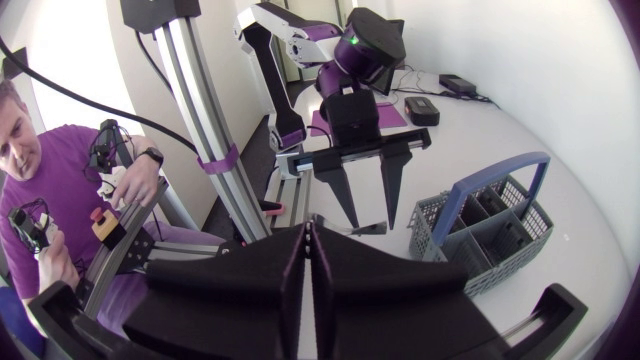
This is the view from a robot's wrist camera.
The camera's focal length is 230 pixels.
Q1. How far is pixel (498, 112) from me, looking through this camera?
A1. It's about 29.1 inches away.

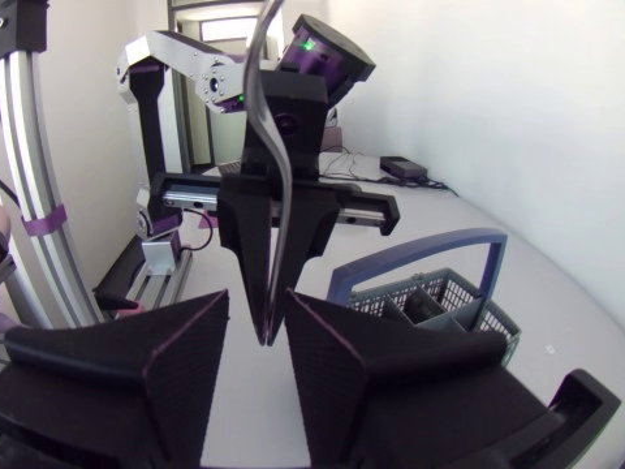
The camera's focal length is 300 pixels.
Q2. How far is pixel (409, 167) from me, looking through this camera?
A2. It's about 45.2 inches away.

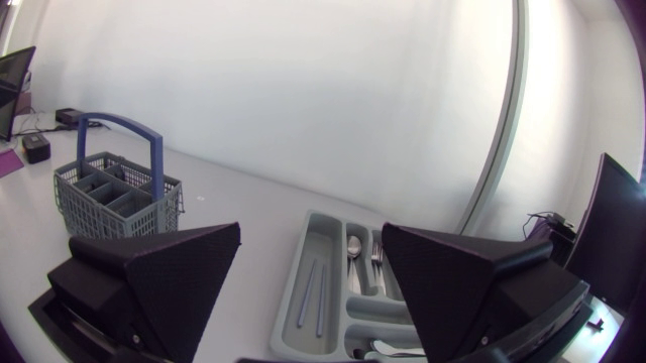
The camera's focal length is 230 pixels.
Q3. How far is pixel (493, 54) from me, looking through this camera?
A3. It's about 25.7 inches away.

